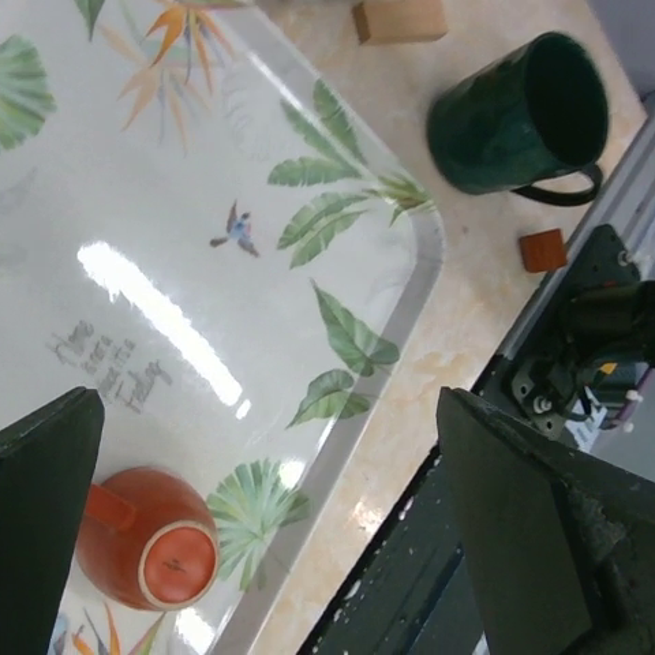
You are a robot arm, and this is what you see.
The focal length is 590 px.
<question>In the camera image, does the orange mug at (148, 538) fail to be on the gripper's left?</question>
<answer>no</answer>
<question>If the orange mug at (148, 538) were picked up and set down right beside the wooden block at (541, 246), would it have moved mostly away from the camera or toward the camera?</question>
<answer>away from the camera</answer>
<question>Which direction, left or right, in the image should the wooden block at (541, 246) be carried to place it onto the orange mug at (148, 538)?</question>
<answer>left</answer>
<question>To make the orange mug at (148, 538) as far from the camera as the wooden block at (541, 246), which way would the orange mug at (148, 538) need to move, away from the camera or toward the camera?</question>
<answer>away from the camera</answer>
